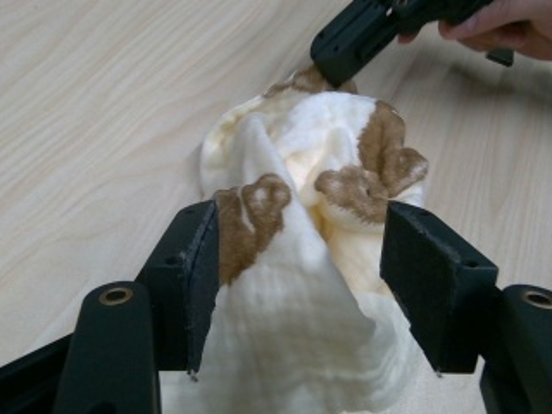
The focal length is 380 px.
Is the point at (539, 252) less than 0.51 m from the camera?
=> Yes
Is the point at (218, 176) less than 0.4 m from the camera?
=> Yes
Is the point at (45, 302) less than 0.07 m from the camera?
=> No
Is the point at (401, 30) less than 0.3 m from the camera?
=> Yes
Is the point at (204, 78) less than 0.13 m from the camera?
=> No
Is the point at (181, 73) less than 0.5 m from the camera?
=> Yes
